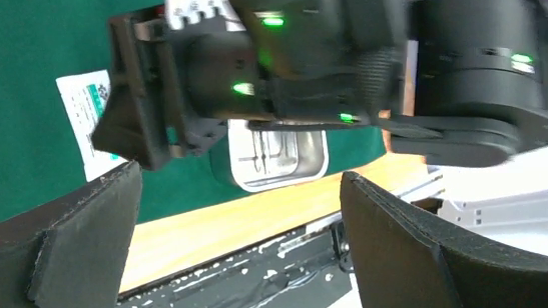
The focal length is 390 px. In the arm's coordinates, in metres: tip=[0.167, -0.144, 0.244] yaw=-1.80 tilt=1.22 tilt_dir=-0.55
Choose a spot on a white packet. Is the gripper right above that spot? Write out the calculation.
White packet: pixel (84, 92)
Going straight down, the gripper lands at: (58, 195)
Gap right in the picture: about 0.010 m
Gap up in the picture: about 0.091 m
Picture right, in the arm's axes = (cos(yaw), sin(yaw)) = (cos(-1.80), sin(-1.80)) = (-0.227, -0.974)
Picture up, in the arm's axes = (-sin(yaw), cos(yaw)) = (0.974, -0.227)
Move = gap right * picture right + gap up * picture up = 0.010 * (-0.227, -0.974) + 0.091 * (0.974, -0.227) = (0.086, -0.030) m
Target = tip + move = (0.167, -0.144) + (0.086, -0.030) = (0.253, -0.174) m
Length of the move = sqrt(0.086^2 + (-0.030)^2) = 0.091 m
Lined up (within 0.02 m)? 0.091 >= 0.02, so no
